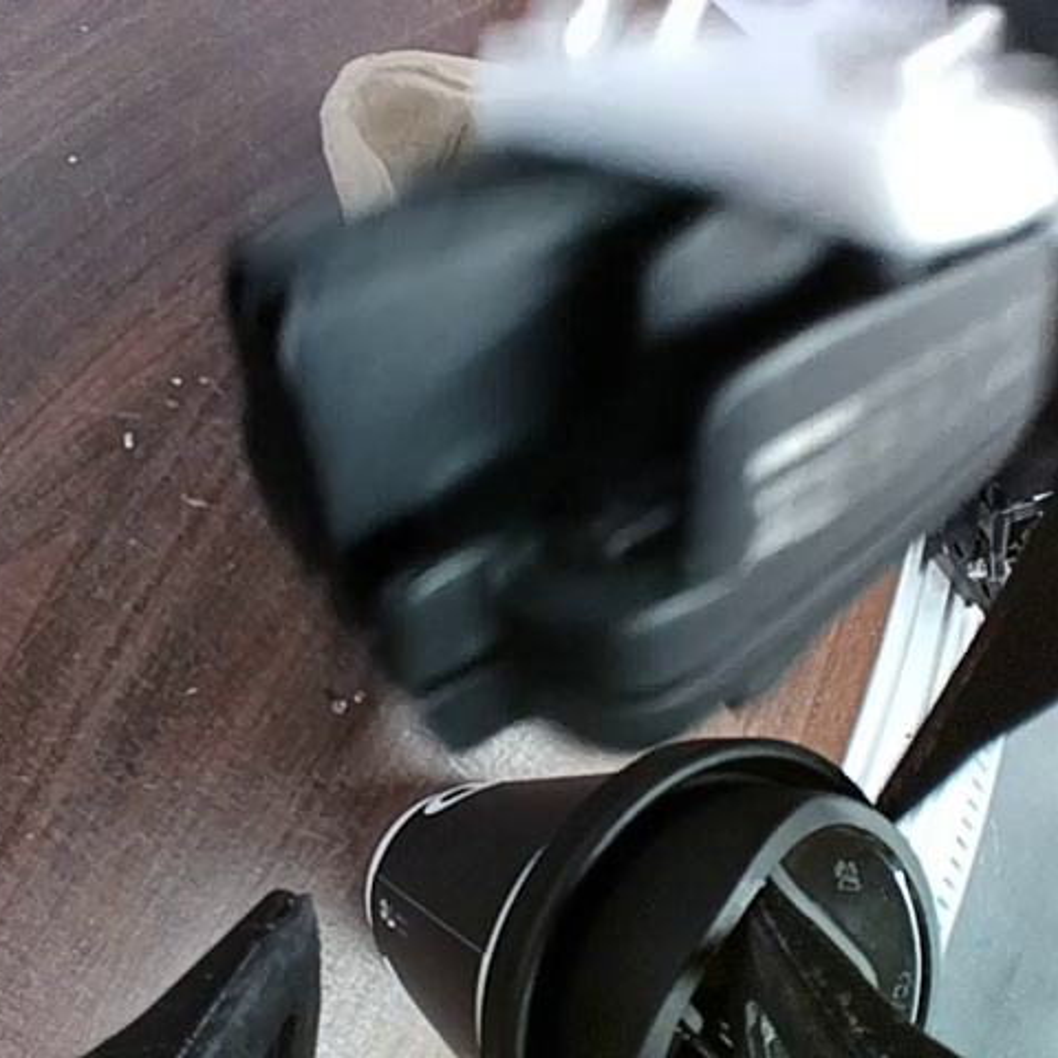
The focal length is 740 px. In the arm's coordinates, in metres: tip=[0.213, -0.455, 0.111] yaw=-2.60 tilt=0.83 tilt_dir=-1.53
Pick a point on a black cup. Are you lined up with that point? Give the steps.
Black cup: pixel (552, 915)
Spot straight below the gripper: (523, 935)
Gap right in the image ≈ 0.003 m
Gap up in the image ≈ 0.004 m
Image right, in the arm's axes = (cos(yaw), sin(yaw)) = (cos(-2.60), sin(-2.60)) = (-0.857, -0.516)
Image up, in the arm's axes = (-sin(yaw), cos(yaw)) = (0.516, -0.857)
Move = gap right × image right + gap up × image up = 0.003 × (-0.857, -0.516) + 0.004 × (0.516, -0.857) = (-0.001, -0.005) m
New position = tip + move = (0.213, -0.455) + (-0.001, -0.005) = (0.212, -0.460) m
Length of the move = √((-0.001)² + (-0.005)²) = 0.005 m
Lined up (within 0.02 m)? 0.005 < 0.02, so yes
